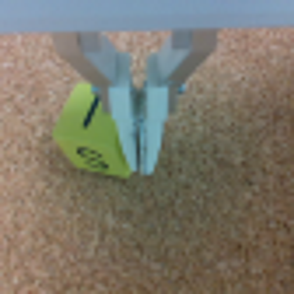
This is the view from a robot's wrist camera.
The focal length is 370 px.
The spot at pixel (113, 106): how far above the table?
~0.019 metres
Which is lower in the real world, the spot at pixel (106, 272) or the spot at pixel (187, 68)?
the spot at pixel (106, 272)
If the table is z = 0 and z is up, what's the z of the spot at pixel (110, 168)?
~0.019 metres
